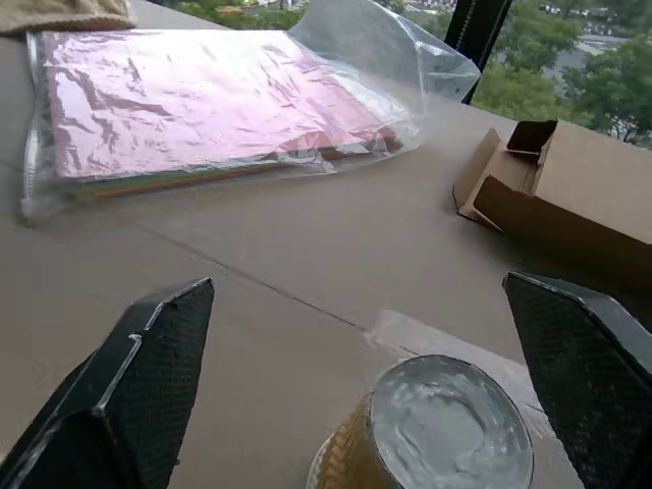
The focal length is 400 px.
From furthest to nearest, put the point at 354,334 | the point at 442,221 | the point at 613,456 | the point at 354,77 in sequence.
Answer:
the point at 354,77, the point at 442,221, the point at 354,334, the point at 613,456

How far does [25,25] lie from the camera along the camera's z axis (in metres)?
0.396

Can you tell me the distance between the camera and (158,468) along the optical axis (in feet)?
0.226

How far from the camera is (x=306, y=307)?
235 mm

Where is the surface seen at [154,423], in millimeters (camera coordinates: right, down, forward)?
(-29, 31, 68)

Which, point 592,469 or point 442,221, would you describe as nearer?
point 592,469

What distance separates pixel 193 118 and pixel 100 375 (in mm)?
308

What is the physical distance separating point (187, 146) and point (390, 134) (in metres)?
0.194

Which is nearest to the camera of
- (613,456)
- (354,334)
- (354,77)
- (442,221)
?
(613,456)

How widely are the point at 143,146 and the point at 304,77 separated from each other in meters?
0.205

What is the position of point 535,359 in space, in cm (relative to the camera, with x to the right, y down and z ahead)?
(4.7, 2.5, 8.9)

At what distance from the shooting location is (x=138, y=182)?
269 millimetres

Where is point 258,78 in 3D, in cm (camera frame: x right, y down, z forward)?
(-6.6, -17.0, 40.8)

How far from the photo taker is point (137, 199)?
0.876 ft

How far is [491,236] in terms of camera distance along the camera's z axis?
32.5 cm

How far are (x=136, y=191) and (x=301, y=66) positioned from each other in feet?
0.830

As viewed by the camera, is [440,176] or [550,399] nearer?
[550,399]

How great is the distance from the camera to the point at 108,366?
62 millimetres

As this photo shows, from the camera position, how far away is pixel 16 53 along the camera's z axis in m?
0.378

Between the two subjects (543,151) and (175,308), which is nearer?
(175,308)

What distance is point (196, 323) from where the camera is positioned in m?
0.089

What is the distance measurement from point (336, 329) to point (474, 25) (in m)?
0.633

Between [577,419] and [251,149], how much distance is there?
288mm
